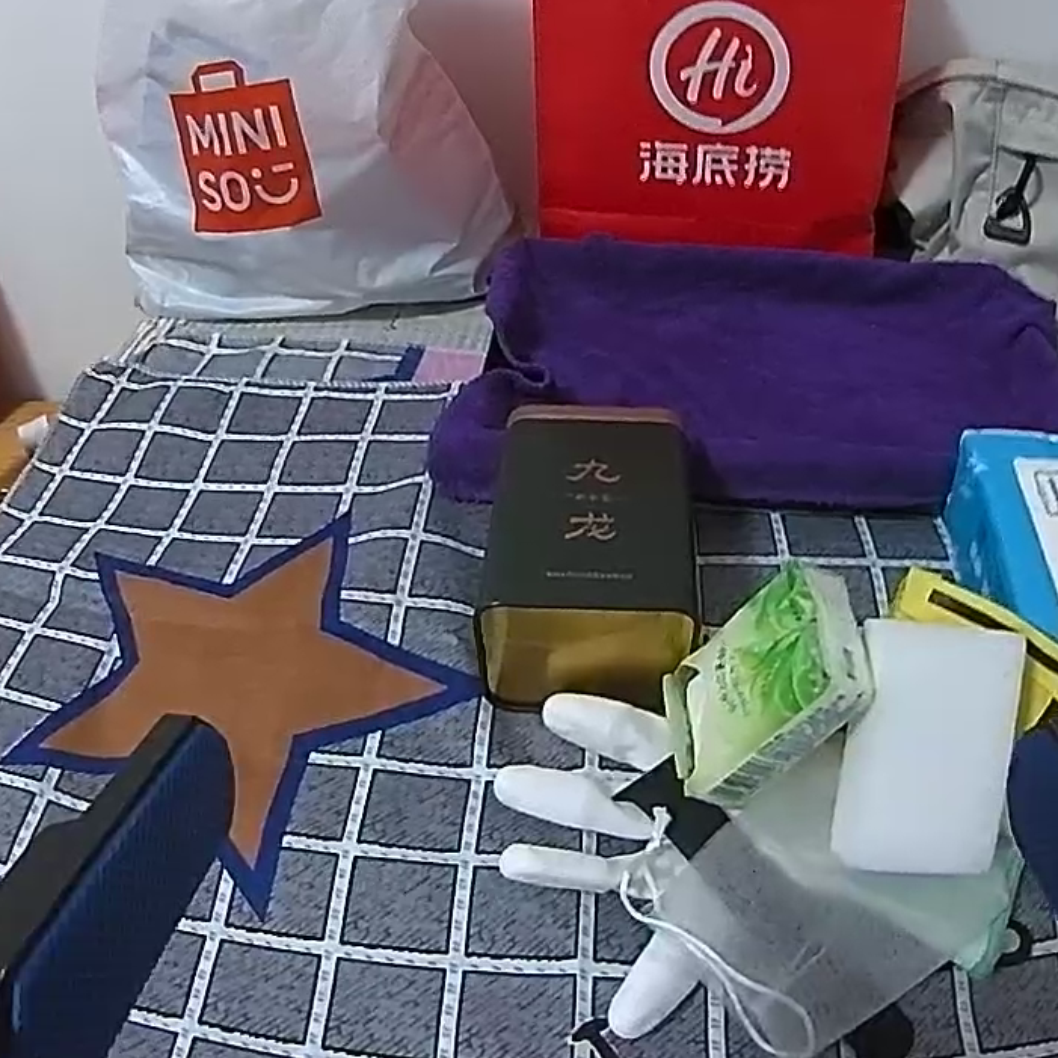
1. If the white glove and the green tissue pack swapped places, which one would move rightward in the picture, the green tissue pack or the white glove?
the white glove
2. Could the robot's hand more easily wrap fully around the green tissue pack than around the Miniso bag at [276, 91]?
yes
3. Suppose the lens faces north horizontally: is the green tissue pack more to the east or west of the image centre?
east
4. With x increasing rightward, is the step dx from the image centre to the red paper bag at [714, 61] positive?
yes
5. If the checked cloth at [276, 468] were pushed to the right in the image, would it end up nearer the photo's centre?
yes
